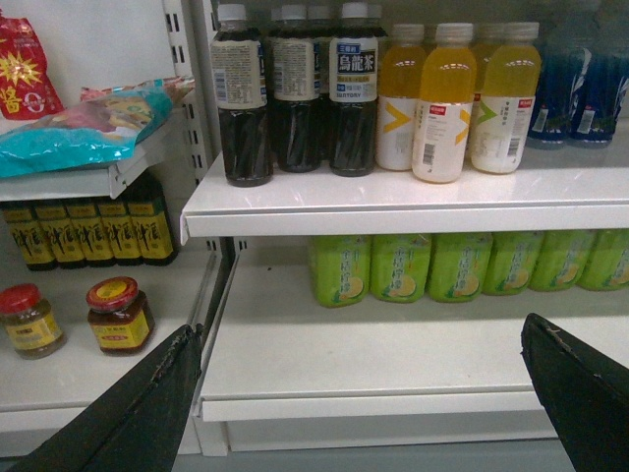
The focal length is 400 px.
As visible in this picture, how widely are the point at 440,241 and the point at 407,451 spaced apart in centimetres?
36.2

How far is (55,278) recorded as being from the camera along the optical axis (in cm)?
79.3

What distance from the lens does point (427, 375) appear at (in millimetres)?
582

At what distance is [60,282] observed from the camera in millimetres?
783

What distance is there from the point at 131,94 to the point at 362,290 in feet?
1.546

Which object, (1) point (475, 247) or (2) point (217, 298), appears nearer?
(1) point (475, 247)

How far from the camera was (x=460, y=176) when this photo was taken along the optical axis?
54.3 cm

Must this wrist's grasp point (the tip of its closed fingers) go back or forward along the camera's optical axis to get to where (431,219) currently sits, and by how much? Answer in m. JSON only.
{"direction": "forward", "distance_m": 0.369}

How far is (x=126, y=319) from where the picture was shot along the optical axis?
58.3 cm

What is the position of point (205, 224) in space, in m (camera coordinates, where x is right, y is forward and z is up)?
(-0.136, 0.470, 0.023)

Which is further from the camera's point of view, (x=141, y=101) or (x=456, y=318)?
(x=456, y=318)

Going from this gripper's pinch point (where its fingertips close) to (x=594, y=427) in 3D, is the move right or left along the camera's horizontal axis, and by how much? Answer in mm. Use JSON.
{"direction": "right", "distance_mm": 45}

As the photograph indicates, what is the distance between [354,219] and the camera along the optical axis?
1.537ft

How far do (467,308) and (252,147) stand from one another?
46.4 cm

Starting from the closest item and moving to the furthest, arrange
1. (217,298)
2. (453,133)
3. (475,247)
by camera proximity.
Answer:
(453,133)
(475,247)
(217,298)

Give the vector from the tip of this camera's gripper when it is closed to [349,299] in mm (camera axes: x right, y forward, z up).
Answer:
(41, 599, -75)

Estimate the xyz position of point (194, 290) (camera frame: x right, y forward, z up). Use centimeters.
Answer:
(-24.4, 76.4, -9.0)

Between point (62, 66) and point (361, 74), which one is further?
point (62, 66)

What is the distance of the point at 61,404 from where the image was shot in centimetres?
55.1

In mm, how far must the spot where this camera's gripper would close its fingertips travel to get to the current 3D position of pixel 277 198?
407

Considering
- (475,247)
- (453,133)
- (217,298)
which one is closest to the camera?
(453,133)

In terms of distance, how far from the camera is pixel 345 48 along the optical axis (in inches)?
18.59

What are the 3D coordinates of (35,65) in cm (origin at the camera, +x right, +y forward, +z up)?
(-46.2, 64.2, 29.1)

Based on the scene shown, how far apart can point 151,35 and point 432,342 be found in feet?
2.309

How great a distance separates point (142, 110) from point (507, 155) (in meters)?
0.488

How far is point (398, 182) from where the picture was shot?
53.1 centimetres

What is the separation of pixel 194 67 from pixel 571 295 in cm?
81.0
